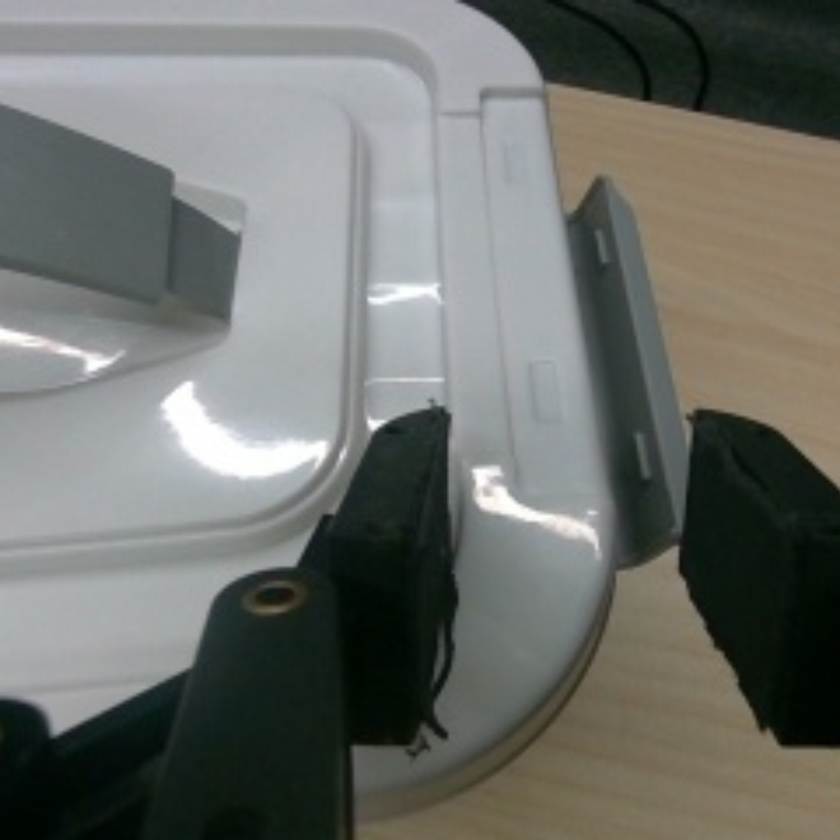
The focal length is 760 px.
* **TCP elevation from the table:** 13.5 cm
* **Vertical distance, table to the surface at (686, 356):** 0.0 cm
